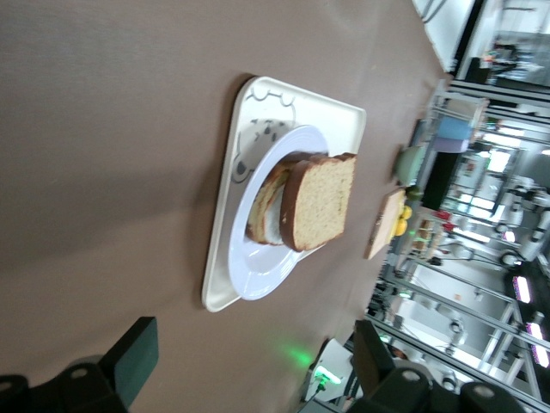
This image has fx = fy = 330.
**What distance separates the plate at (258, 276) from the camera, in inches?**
16.6 inches

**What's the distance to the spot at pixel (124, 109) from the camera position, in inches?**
8.8 inches

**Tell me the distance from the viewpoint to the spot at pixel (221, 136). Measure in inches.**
12.4 inches

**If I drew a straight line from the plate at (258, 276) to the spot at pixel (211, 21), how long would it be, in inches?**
11.2 inches

